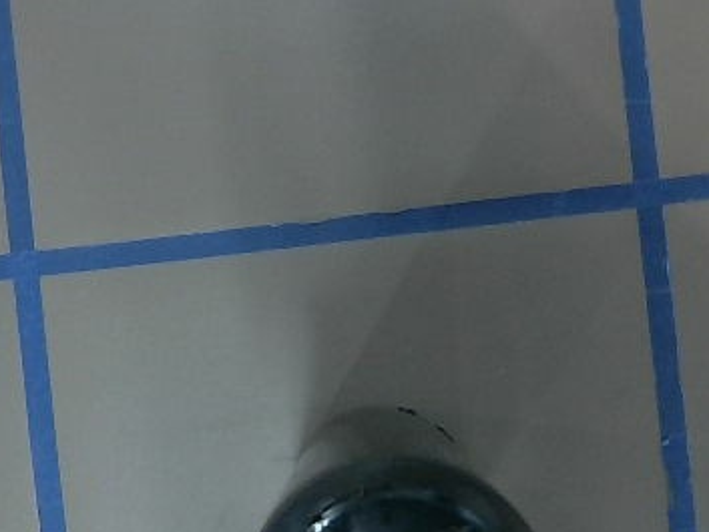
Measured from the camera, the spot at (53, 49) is 14 inches away.
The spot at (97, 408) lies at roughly 14 inches from the camera.
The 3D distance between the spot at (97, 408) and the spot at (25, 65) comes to 5 inches.
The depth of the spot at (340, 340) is 14 inches.
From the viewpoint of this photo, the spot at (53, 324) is 14 inches away.
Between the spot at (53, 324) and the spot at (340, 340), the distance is 4 inches.
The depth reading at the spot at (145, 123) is 14 inches.
